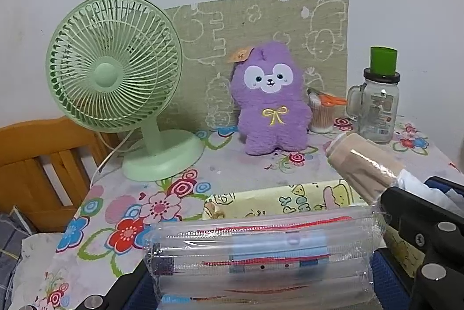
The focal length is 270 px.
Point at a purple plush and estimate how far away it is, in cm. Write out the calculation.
Location: (265, 83)
Endpoints: (238, 105), (302, 92)
Apparent size = √((302 - 238)² + (105 - 92)²) = 65 px
Actual size ≈ 12.1 cm
Depth = focal length · actual size / apparent size = 270 · 12.1 / 65 = 50.3 cm
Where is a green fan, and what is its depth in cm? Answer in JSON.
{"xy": [114, 53], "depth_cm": 28.9}
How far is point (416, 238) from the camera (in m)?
0.09
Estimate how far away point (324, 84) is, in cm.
57.9
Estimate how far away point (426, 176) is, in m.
0.41
